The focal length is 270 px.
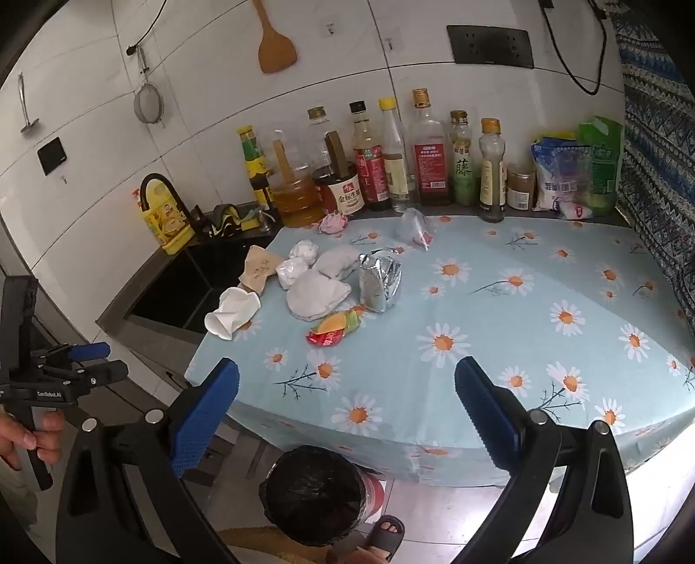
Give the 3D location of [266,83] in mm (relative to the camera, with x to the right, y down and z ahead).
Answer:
(-185, -487, 478)

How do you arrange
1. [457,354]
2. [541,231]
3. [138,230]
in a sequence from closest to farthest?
[457,354], [541,231], [138,230]

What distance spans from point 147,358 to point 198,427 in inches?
20.62

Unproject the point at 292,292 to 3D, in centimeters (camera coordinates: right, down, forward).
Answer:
(-7.8, 0.7, 40.0)

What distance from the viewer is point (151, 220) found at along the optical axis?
2.185 feet

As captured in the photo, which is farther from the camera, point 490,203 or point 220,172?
point 220,172

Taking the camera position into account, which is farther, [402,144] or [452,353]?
[402,144]

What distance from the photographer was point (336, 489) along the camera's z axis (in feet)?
1.844

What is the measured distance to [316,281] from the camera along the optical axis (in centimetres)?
37.9

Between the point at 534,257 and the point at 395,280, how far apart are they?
258mm

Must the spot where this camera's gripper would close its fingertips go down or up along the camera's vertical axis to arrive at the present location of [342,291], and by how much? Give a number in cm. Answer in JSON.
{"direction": "up", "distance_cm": 3.1}

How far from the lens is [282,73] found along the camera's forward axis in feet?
1.488

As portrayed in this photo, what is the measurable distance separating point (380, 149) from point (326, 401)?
1.522 ft

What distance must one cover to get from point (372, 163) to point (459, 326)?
368mm

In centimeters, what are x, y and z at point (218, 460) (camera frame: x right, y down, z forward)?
(-60.1, 82.4, 97.3)

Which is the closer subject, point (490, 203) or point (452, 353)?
point (452, 353)

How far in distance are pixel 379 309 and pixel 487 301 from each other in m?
0.152

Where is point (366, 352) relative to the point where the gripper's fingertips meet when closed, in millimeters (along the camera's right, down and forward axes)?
(27, 45, 200)

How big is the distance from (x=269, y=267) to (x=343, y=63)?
1.504ft

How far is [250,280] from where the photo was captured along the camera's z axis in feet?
1.416

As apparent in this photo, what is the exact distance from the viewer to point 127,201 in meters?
0.612

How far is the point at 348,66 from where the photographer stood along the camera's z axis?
0.417 meters

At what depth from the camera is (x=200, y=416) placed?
75 mm

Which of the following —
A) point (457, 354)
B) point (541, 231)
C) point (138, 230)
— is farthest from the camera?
point (138, 230)

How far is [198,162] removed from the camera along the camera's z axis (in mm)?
693

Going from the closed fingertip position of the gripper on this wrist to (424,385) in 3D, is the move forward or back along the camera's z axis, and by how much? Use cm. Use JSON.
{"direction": "forward", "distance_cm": 14.5}

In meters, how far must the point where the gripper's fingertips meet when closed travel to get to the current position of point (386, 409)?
0.173
